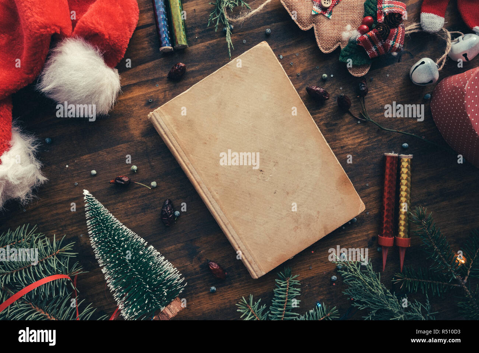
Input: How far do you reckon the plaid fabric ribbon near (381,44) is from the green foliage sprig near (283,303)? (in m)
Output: 0.291m
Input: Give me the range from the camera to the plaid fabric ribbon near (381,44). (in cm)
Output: 34.6cm
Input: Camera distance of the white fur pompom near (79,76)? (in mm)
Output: 324mm
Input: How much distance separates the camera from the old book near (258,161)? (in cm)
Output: 34.9cm
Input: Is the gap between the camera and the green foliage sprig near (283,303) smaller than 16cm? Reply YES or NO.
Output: NO
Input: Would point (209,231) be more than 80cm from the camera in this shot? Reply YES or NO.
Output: NO
